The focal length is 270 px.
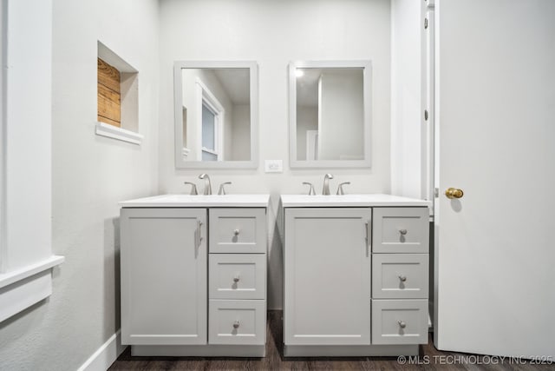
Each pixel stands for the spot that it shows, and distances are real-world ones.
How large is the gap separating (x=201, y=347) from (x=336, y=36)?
87.3 inches

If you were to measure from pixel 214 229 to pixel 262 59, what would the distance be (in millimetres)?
1314

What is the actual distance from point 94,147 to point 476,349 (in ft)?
7.32

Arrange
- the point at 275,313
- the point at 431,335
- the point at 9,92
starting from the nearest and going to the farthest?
1. the point at 9,92
2. the point at 431,335
3. the point at 275,313

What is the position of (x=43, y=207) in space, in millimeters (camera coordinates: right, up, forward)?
(-855, -79, 975)

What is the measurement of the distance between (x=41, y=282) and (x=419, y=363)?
69.3 inches

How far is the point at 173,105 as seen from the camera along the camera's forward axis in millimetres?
1972

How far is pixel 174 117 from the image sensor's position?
1.97 m

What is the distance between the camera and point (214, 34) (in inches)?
77.0

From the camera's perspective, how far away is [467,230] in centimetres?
144

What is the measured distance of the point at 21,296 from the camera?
87cm

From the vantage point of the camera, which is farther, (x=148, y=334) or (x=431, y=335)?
(x=431, y=335)

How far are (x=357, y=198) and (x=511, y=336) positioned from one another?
107cm

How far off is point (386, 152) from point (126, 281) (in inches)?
73.1

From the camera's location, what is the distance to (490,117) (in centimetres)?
142

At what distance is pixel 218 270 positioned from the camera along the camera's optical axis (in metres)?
1.38

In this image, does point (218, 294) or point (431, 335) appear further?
point (431, 335)

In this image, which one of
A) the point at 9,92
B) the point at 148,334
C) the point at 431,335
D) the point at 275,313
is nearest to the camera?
the point at 9,92

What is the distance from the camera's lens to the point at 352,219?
54.6 inches

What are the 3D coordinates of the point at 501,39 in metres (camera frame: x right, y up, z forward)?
(1.18, 0.77, 1.41)

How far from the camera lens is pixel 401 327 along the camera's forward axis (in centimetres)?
138

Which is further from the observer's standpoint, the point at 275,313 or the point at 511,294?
the point at 275,313

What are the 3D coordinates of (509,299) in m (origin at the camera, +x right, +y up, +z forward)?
(1.23, -0.60, 1.41)
